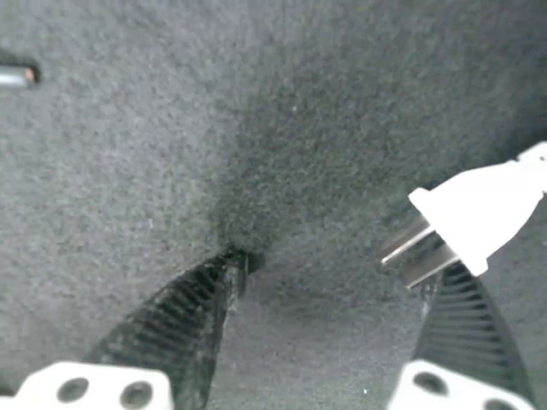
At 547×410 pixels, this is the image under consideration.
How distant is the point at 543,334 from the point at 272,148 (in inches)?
4.56

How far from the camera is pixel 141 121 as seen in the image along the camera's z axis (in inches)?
3.66

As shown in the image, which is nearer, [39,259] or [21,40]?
[21,40]

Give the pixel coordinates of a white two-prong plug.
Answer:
[474, 214]

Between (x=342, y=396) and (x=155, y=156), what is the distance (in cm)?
12.3

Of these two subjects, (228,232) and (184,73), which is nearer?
(184,73)

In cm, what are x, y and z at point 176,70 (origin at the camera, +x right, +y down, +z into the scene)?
(-2.0, -2.8, 8.5)

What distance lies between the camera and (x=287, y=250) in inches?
4.53

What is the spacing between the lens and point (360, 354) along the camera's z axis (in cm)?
14.2

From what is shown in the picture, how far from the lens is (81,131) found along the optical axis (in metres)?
0.095

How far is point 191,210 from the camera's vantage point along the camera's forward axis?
0.108 metres

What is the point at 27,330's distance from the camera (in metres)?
0.142

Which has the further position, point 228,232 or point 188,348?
point 228,232

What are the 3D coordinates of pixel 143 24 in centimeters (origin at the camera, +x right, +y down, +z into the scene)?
(-2.6, -3.6, 8.0)

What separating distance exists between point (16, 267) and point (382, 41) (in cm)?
12.5

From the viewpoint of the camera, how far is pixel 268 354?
0.146 m

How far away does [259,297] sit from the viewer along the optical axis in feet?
0.418
